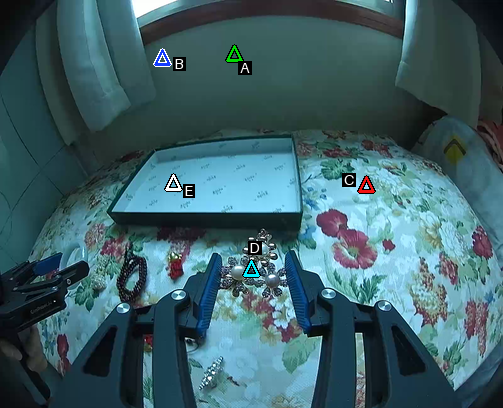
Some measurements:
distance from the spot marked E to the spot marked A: 39.1 centimetres.
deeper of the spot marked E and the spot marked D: The spot marked E.
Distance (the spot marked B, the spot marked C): 62.8 centimetres.
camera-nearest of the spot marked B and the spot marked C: The spot marked C.
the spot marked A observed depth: 40.1 centimetres.
